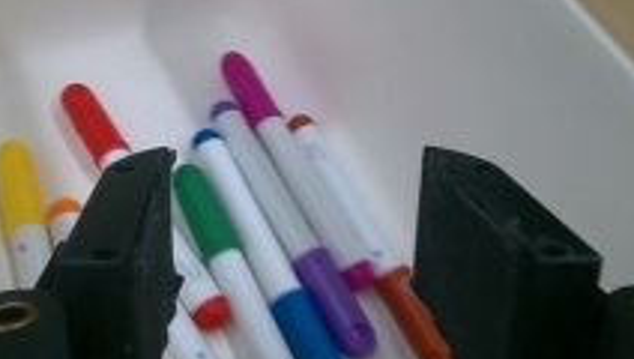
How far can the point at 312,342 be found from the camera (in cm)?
24.8

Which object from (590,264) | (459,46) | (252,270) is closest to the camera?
(590,264)

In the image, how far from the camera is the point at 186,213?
271 millimetres

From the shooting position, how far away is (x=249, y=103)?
305 mm

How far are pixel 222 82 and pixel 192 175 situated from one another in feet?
0.228

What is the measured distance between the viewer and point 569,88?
19.8 cm

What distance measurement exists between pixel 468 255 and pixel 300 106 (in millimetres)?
242

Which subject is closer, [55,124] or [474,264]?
[474,264]

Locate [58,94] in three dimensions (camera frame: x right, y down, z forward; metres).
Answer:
(-0.126, -0.041, 0.302)

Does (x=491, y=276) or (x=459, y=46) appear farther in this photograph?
(x=459, y=46)

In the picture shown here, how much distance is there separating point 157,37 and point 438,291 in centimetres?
26.8

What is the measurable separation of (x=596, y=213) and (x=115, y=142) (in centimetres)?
19.2

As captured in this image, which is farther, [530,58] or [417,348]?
[417,348]

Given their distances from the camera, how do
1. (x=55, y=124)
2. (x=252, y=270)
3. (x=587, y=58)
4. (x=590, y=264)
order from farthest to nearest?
(x=55, y=124), (x=252, y=270), (x=587, y=58), (x=590, y=264)

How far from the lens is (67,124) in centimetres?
29.6

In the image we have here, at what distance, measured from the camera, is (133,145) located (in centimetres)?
29.9

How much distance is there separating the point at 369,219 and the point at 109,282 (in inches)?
8.76

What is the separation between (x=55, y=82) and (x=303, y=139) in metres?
0.125

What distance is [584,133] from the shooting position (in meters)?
0.199

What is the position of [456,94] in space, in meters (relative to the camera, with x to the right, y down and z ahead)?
(0.050, -0.032, 0.245)

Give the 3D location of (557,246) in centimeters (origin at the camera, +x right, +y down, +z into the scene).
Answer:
(2.7, 0.8, 7.8)

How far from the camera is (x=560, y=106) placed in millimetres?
204

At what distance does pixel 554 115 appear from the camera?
20.7cm
